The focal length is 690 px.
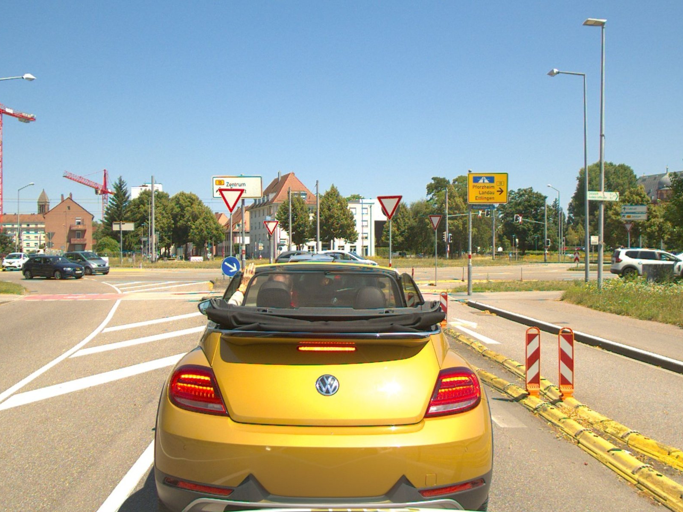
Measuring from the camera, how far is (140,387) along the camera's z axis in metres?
7.86

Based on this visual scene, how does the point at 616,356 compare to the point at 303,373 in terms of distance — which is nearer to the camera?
the point at 303,373

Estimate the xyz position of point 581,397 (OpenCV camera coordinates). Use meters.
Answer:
(2.63, 1.48, 7.63)

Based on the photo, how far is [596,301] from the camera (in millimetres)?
18142

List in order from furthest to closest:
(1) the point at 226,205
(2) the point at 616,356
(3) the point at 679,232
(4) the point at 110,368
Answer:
(3) the point at 679,232 → (1) the point at 226,205 → (2) the point at 616,356 → (4) the point at 110,368

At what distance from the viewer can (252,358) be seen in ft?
11.2

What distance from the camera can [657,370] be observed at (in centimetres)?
951

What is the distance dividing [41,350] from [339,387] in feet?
30.9

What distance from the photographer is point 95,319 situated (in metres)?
16.7

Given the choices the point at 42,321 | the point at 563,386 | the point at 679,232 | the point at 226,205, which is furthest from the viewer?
the point at 679,232

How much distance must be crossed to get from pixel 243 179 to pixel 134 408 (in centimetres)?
1905

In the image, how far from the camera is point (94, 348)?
11417mm

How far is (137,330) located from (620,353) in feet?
30.1

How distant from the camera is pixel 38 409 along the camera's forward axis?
22.3ft

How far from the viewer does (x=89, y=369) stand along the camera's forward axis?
919 centimetres

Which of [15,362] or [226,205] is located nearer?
[15,362]

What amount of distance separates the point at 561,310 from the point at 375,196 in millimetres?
6808

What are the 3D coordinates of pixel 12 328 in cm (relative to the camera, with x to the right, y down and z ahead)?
(-736, 155, 1528)

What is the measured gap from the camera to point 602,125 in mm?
21005

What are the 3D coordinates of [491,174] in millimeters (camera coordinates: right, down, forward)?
(5576, -2894, 25798)

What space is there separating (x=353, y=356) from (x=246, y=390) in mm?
545

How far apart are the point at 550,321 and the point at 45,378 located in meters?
10.6

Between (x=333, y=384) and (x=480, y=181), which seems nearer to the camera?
(x=333, y=384)
